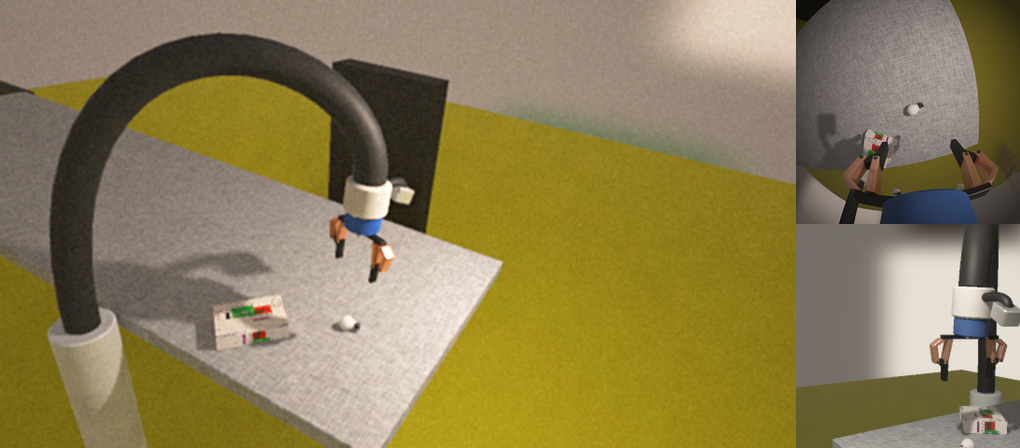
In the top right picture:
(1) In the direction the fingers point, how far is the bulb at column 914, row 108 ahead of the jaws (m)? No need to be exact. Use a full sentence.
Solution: Counting only the direction the gripper points, the bulb at column 914, row 108 is ahead of the jaw tips by 0.10 metres.
